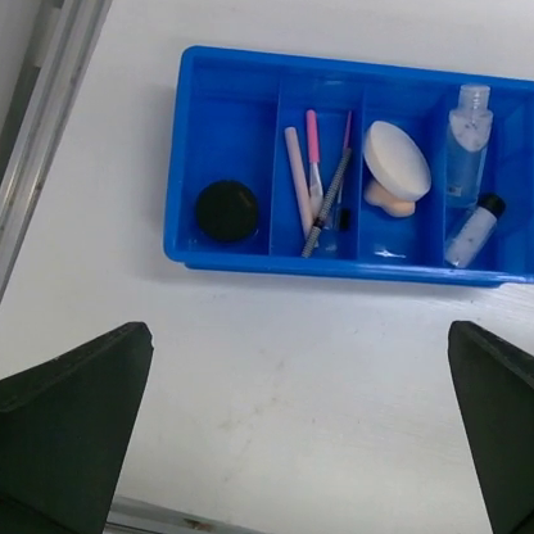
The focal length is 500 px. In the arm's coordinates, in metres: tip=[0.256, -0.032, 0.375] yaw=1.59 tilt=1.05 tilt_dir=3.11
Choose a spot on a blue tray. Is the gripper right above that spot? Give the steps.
Blue tray: pixel (351, 268)
Where the gripper would land: (275, 349)
Gap right in the picture ~ 0.065 m
Gap up in the picture ~ 0.070 m
Picture right, in the arm's axes = (cos(yaw), sin(yaw)) = (cos(1.59), sin(1.59)) = (-0.019, 1.000)
Picture up, in the arm's axes = (-sin(yaw), cos(yaw)) = (-1.000, -0.019)
Move = gap right * picture right + gap up * picture up = 0.065 * (-0.019, 1.000) + 0.070 * (-1.000, -0.019) = (-0.071, 0.064) m
New position = tip + move = (0.256, -0.032) + (-0.071, 0.064) = (0.185, 0.032) m
Length of the move = sqrt((-0.071)**2 + 0.064**2) = 0.096 m
Lined up (within 0.02 m)? 0.096 >= 0.02, so no
